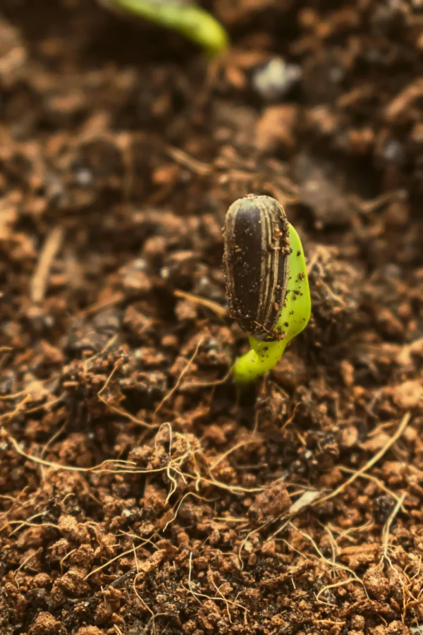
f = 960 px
[INFO] range to the small pebble @ <276, 78>: 11 centimeters
